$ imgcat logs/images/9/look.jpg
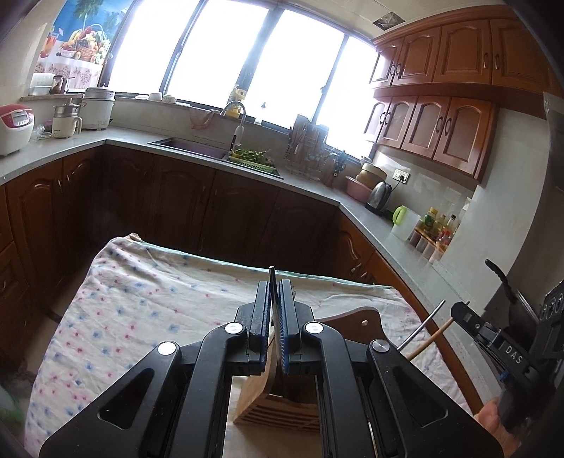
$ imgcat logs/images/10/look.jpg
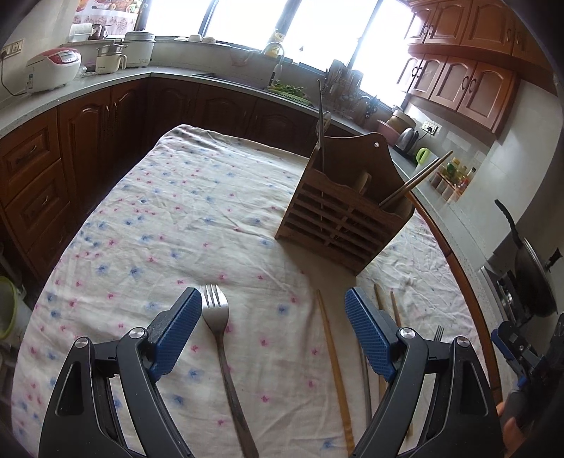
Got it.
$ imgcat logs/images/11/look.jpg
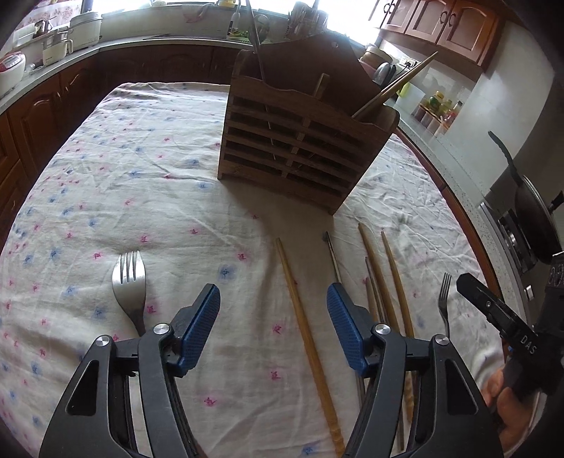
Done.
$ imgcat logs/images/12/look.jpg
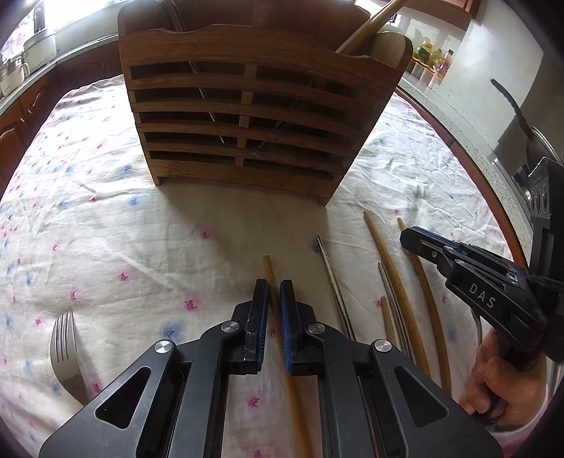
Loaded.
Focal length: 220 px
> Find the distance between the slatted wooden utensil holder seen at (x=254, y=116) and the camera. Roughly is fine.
It's roughly 0.1 metres from the lens.
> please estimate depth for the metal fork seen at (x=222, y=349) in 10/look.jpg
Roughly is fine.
0.2 metres, roughly.
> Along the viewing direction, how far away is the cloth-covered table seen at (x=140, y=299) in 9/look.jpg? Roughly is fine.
Somewhere near 0.3 metres.
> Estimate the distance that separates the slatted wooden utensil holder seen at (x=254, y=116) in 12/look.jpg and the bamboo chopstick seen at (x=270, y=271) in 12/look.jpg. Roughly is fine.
They're about 0.1 metres apart.
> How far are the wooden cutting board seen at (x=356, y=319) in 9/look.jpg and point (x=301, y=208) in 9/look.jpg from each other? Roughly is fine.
Estimated: 1.1 metres.
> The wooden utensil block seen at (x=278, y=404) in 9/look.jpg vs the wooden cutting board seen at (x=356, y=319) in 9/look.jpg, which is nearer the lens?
Should be the wooden utensil block.
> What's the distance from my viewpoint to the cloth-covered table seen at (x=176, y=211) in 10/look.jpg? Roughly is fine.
The depth is 0.3 metres.
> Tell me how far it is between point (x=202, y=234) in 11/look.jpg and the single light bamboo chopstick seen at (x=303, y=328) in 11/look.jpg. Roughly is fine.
0.1 metres
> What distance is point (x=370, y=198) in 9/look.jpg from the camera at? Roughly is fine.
Its depth is about 1.4 metres.
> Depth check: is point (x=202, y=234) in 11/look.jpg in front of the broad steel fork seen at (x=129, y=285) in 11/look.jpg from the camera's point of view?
No.
